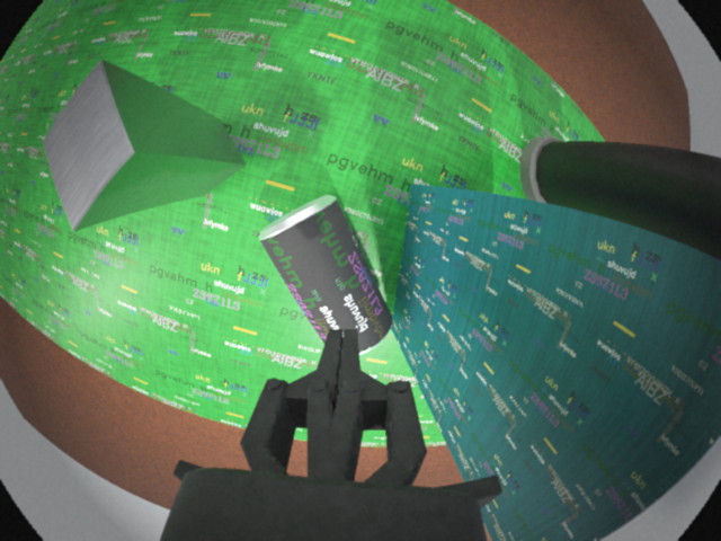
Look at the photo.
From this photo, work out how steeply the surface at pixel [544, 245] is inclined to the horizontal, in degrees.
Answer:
90
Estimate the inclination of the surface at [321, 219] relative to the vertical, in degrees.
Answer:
57
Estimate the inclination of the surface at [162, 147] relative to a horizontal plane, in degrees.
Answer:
90
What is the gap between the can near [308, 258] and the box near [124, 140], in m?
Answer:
0.06
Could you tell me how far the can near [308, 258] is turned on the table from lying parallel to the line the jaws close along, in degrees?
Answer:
67
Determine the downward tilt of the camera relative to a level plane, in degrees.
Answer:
68
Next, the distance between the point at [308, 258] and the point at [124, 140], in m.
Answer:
0.13
